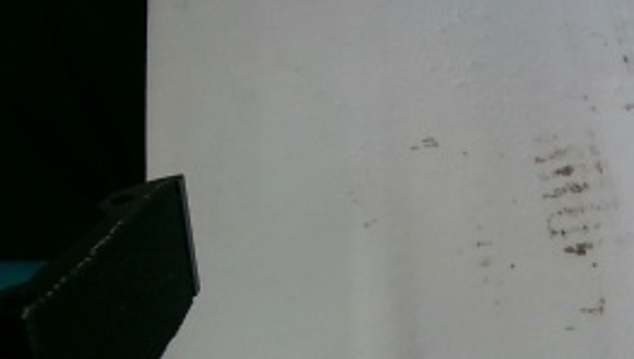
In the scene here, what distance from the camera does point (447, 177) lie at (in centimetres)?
29.6

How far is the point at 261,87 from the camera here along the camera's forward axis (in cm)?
31.7

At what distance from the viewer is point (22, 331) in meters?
0.062

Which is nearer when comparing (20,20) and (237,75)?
(237,75)

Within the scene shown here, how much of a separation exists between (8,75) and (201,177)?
0.622ft

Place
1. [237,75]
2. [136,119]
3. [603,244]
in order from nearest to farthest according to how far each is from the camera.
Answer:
[603,244], [237,75], [136,119]

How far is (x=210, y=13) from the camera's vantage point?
1.087 ft

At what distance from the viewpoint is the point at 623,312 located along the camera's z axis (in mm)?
271

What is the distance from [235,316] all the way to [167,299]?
0.666ft

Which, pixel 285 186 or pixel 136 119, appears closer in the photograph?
pixel 285 186

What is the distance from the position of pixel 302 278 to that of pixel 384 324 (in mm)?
51

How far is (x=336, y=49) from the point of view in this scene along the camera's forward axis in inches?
12.58

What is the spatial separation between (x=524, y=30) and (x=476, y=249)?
0.143m

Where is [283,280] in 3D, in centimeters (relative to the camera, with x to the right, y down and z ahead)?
(-1.7, 5.5, 29.0)

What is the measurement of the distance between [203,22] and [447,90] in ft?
0.509

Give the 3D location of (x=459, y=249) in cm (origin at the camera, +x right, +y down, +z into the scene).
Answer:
(8.0, 3.9, 28.6)

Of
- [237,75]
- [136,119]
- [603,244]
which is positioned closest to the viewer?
[603,244]

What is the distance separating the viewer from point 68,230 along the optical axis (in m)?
0.370

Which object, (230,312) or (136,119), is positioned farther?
(136,119)

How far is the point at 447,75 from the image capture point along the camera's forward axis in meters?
0.310

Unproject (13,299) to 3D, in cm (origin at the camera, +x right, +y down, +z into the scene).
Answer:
(-3.4, 1.4, 6.5)

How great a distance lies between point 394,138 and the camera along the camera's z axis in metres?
0.304

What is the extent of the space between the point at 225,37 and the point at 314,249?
0.463 feet
